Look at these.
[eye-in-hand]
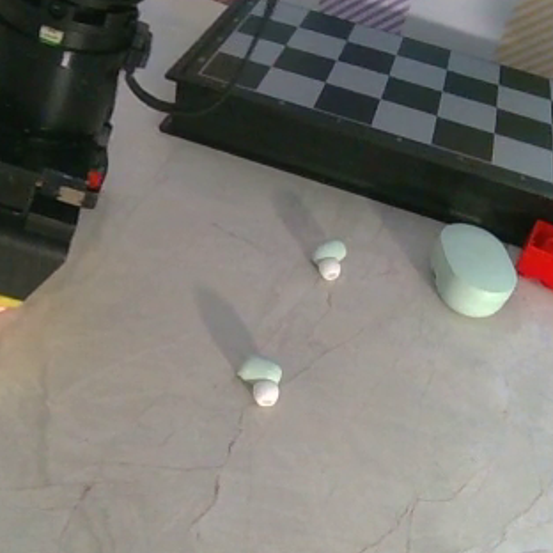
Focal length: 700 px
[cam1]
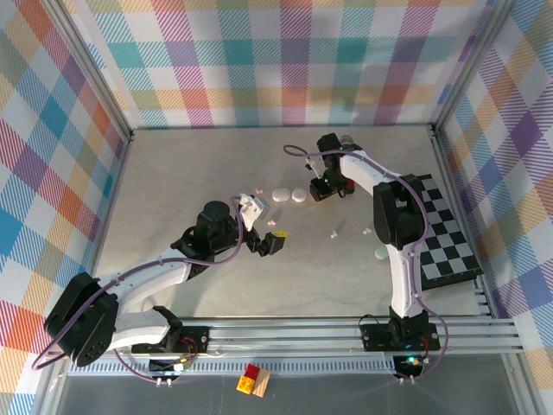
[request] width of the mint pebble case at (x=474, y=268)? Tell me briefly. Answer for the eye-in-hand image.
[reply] Around 4.7 cm, I'd say.
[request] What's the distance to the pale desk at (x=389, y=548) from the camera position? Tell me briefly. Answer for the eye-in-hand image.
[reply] Close to 28.7 cm.
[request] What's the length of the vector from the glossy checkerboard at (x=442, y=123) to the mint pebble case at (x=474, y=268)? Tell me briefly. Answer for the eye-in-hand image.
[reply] About 13.0 cm, straight-line.
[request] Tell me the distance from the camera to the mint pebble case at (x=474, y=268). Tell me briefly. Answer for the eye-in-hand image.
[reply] About 38.8 cm.
